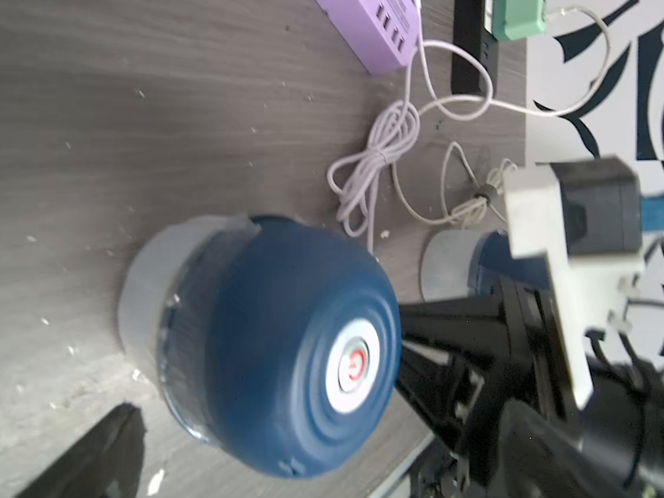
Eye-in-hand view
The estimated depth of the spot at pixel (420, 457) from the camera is 0.432 m.
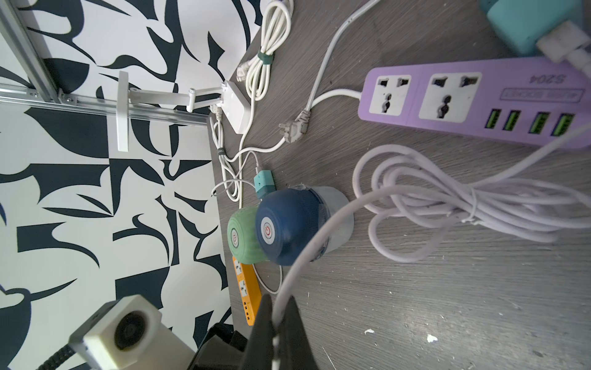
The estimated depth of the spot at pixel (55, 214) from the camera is 0.533 m.
